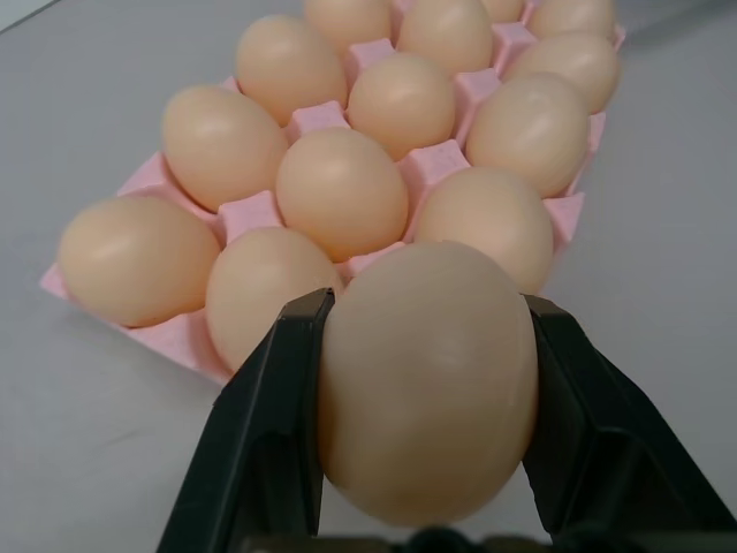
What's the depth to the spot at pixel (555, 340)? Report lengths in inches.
2.9 inches
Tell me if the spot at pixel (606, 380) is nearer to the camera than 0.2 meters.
Yep
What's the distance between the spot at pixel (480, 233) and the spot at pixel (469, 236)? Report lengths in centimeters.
0.3 centimeters
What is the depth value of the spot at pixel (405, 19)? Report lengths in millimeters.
179 millimeters
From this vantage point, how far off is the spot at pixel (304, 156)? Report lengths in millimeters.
129 millimeters
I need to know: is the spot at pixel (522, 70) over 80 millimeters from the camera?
Yep
